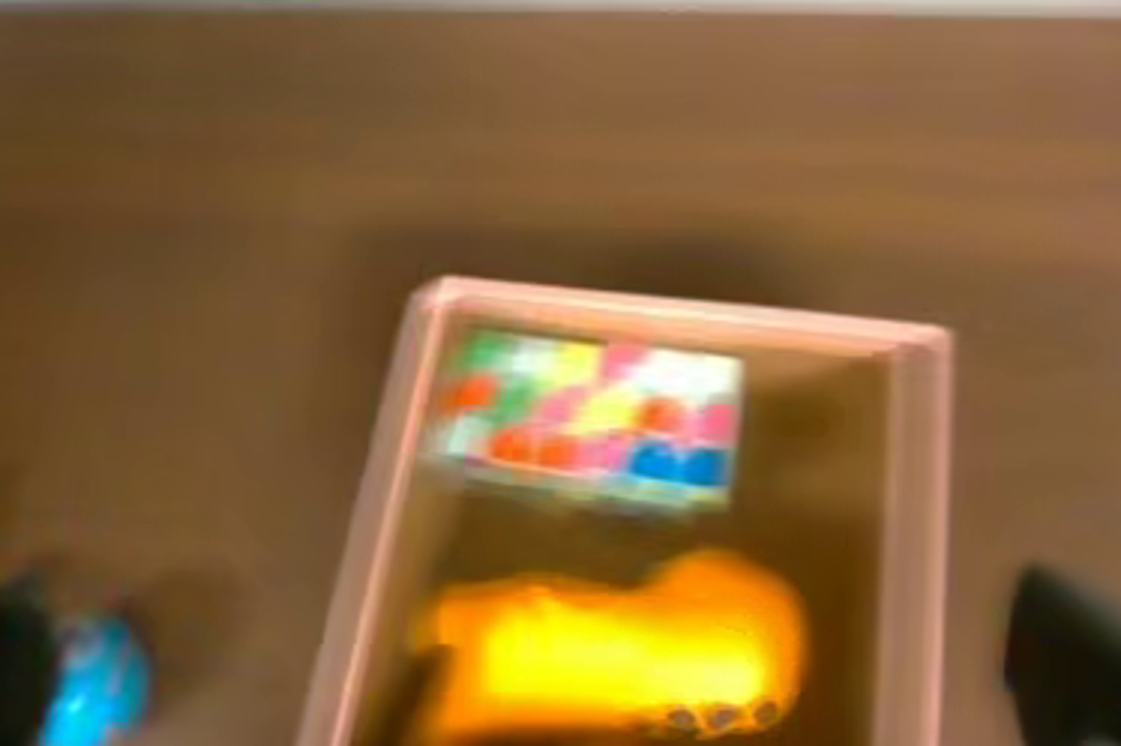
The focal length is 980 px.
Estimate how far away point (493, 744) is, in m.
0.367
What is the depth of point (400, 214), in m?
0.522
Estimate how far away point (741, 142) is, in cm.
50.0
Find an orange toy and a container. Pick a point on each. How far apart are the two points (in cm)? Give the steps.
Orange toy: at (669, 660), depth ~ 34.4 cm
Container: at (834, 513), depth ~ 41.1 cm
Offset across the image ~ 8.9 cm
Depth offset = 41.1 - 34.4 = 6.7 cm
Distance = sqrt(offset across the image**2 + depth offset**2) = sqrt(8.9**2 + 6.7**2) = 11.1 cm
